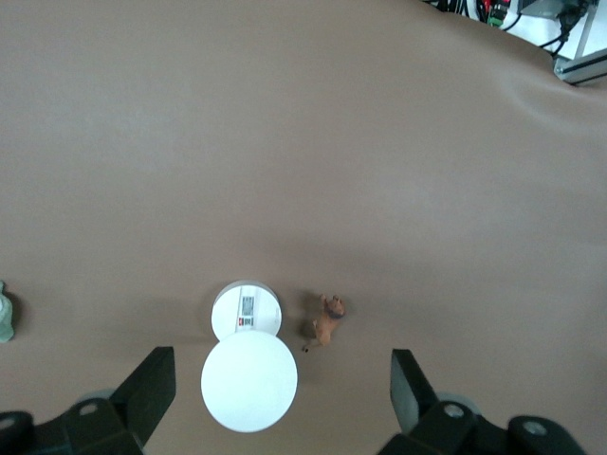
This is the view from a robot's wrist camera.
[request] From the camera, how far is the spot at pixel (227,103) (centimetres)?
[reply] 60.2 centimetres
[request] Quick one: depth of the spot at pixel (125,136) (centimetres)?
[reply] 58.1 centimetres
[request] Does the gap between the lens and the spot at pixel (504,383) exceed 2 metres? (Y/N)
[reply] N
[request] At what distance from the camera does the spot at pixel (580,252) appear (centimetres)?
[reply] 76.5 centimetres
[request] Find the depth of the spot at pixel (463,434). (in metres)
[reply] 0.094 metres
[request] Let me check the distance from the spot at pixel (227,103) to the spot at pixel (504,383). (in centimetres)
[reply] 78.3 centimetres
